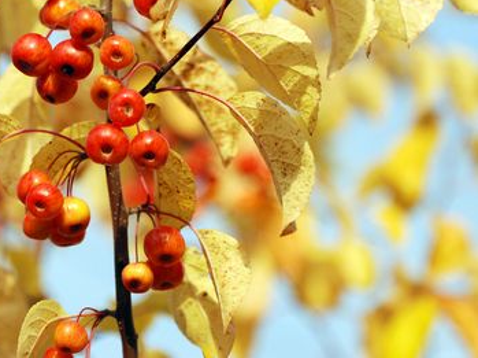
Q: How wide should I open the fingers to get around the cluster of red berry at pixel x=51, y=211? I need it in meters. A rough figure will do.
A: Somewhere near 0.02 metres.
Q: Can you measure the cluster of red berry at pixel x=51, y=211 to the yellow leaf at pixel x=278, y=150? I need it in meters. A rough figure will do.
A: Just about 0.07 metres.
